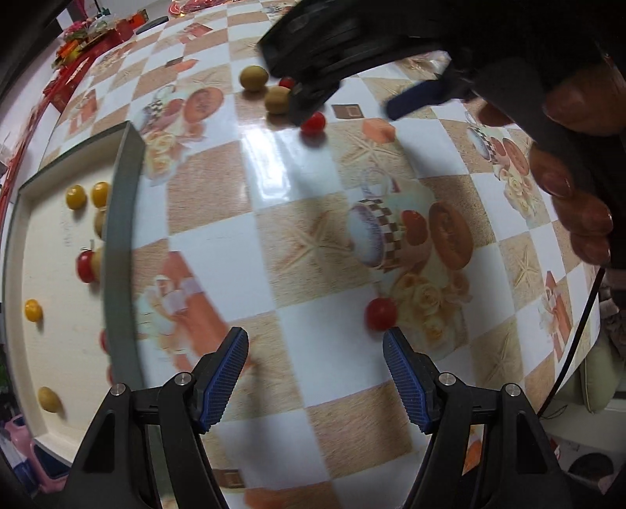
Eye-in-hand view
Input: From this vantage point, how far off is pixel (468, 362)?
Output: It's roughly 147 mm from the lens.
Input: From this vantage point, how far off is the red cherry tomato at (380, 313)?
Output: It's roughly 134 mm from the lens.
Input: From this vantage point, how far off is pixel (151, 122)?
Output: It's roughly 163 mm from the lens.
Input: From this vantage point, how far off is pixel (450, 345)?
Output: It's roughly 148 mm from the lens.
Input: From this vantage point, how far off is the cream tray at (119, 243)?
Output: It's roughly 127 mm from the lens.
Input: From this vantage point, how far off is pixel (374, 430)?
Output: It's roughly 135 mm from the lens.
